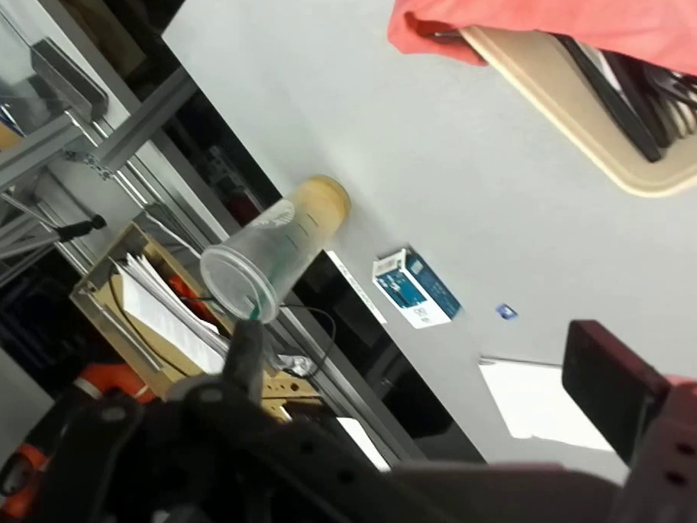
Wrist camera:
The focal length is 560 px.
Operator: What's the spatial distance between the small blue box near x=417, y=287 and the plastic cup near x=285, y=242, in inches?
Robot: Approx. 7.0 in.
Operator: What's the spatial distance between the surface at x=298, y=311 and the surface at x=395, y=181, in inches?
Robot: Approx. 18.2 in.
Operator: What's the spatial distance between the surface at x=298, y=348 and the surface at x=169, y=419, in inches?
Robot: Approx. 37.3 in.
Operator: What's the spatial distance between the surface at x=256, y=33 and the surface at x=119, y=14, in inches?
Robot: Approx. 20.0 in.
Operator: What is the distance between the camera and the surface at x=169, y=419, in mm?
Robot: Approx. 112 mm.
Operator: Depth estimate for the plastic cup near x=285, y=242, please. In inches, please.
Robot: Approx. 23.0 in.
